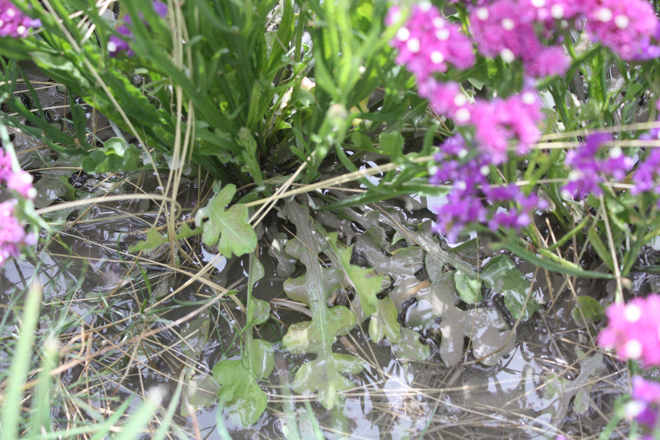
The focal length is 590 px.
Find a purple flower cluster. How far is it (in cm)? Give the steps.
Pixel: (488, 117)
Edge pixels: (418, 89), (540, 137)
Apparent size = sqrt((540 - 418)^2 + (137 - 89)^2) = 131 px
True size: about 5.8 cm
Distance from the camera = focal length * true size / apparent size = 590 * 5.8 / 131 = 26.1 cm
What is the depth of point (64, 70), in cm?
36.1
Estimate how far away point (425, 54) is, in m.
0.260
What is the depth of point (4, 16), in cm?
31.5
